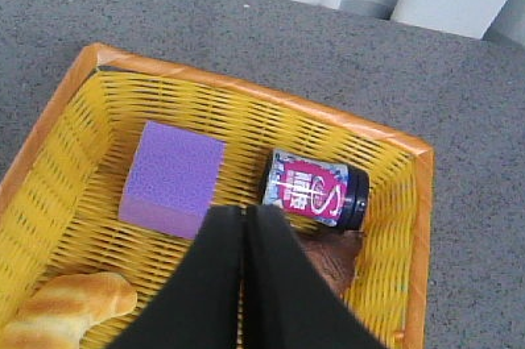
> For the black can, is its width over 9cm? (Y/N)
N.
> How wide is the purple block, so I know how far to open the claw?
5.8cm.
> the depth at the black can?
48.6cm.
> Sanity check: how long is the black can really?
8.1cm.
